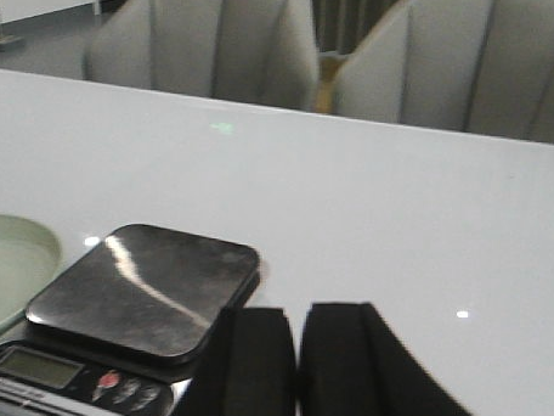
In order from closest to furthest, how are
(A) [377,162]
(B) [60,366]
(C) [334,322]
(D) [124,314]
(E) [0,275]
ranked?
(C) [334,322]
(B) [60,366]
(D) [124,314]
(E) [0,275]
(A) [377,162]

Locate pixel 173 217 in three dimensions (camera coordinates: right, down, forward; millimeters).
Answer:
(-109, 9, 631)

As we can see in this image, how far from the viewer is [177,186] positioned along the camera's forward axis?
0.693 m

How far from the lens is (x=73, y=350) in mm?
414

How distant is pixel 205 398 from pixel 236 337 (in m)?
0.016

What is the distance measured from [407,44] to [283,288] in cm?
75.7

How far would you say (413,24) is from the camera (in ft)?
3.687

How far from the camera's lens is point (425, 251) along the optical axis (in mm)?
582

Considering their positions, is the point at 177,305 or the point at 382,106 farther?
the point at 382,106

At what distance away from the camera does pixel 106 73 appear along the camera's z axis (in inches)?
48.18

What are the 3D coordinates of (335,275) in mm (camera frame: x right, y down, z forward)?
(53, 61, 541)

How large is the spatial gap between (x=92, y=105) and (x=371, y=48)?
51.5 cm

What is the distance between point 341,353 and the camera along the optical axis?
9.9 cm

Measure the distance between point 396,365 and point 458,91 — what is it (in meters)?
1.123

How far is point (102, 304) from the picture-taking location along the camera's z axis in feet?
1.434

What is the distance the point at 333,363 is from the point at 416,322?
0.410 meters

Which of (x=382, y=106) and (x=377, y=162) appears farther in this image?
(x=382, y=106)

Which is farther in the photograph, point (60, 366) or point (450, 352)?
point (450, 352)

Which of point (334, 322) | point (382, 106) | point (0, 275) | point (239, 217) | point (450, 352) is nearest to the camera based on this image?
point (334, 322)

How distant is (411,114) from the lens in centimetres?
115.8

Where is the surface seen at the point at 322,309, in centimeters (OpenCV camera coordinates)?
(0.9, 1.9, 11.3)

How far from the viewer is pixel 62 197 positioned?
2.183ft

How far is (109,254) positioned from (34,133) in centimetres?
41.7
